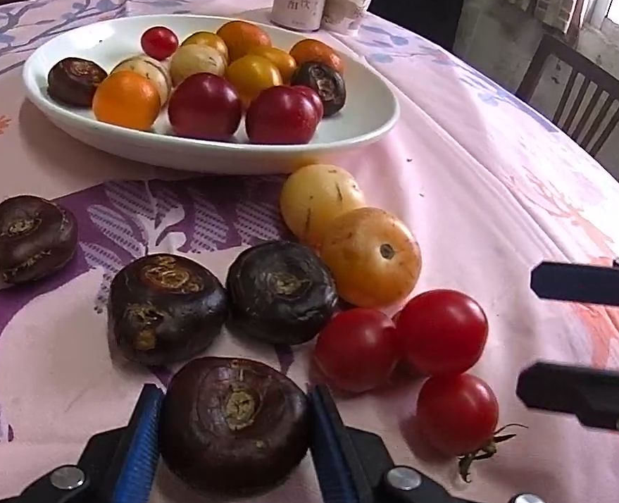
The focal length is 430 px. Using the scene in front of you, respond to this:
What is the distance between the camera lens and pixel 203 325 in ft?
0.461

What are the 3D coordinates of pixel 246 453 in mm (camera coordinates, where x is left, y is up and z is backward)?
(14, -49, -96)

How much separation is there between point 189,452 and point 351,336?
0.229ft

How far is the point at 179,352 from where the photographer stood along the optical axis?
0.136 m

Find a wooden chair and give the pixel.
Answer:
(586, 105)

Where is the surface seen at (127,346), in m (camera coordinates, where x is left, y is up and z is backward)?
(0.058, -0.030, -0.127)

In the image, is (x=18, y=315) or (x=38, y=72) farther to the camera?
(x=38, y=72)

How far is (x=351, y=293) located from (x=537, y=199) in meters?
0.235

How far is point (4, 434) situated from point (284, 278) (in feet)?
0.372

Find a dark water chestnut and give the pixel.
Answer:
(237,425)

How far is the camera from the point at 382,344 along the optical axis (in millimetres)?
145

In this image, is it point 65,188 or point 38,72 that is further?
point 38,72

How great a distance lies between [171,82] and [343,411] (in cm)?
21.4

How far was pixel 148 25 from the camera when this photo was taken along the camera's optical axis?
33.2 cm

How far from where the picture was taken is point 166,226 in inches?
7.44

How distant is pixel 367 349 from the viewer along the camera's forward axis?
0.473ft

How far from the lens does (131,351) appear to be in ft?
0.418

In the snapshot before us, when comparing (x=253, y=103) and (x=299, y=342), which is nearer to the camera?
(x=299, y=342)

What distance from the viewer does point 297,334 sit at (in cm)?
15.3
